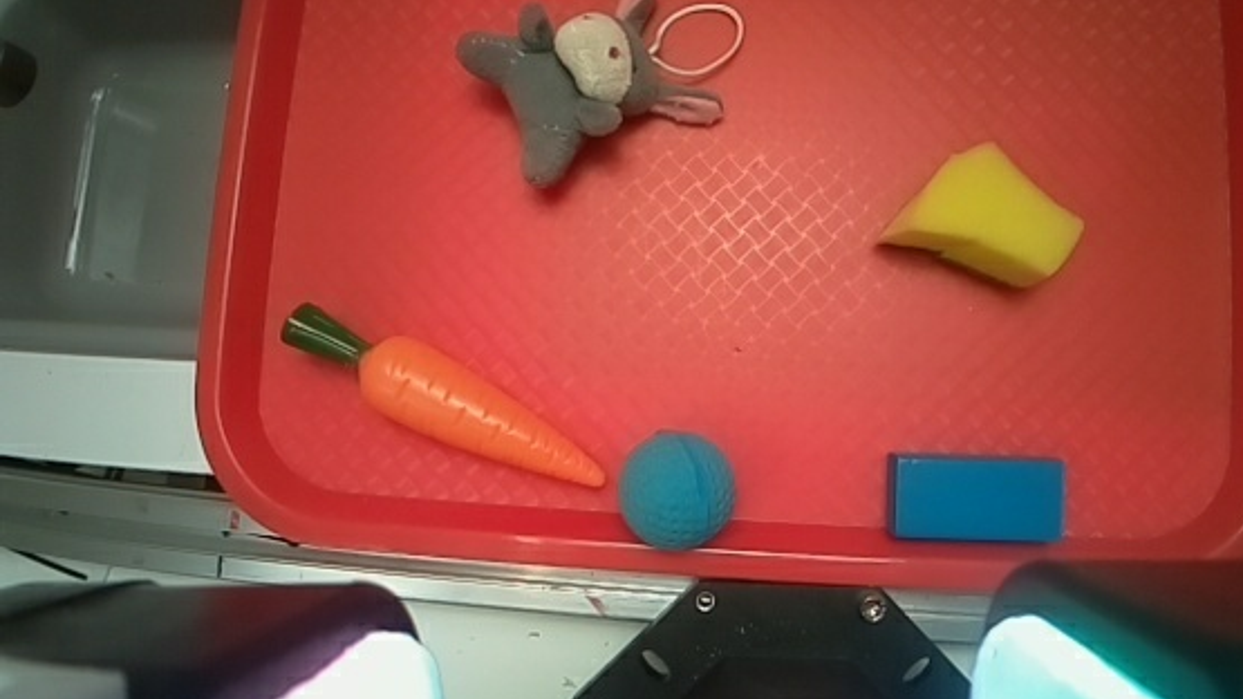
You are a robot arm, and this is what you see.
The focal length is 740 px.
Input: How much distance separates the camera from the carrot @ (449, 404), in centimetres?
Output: 27 centimetres
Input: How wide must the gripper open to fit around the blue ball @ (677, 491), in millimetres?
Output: 40 millimetres
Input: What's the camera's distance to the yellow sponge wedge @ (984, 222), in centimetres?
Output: 26 centimetres
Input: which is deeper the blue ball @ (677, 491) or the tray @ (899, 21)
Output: The tray
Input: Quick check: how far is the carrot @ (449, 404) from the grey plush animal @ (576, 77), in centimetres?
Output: 13 centimetres
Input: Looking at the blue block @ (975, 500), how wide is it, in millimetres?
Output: 31 millimetres
